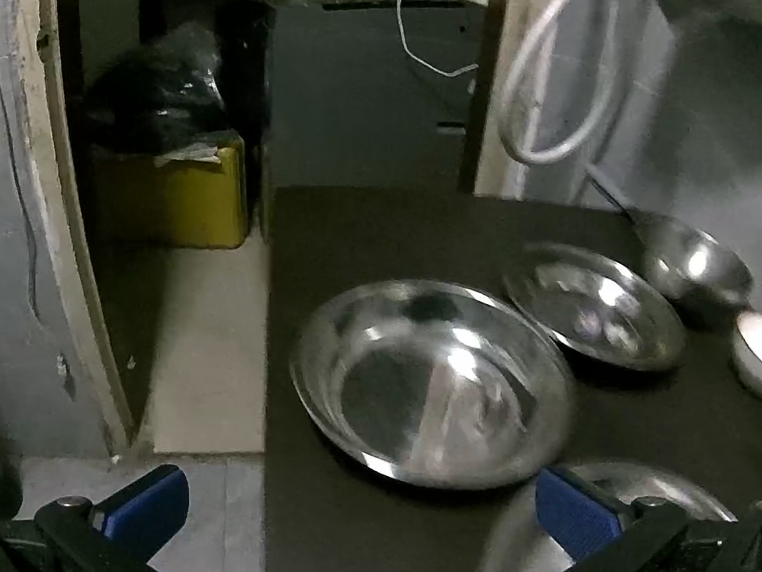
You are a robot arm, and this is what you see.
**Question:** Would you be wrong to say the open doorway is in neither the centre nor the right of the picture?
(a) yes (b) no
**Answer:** b

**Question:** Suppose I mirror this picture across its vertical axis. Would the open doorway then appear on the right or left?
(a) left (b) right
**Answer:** b

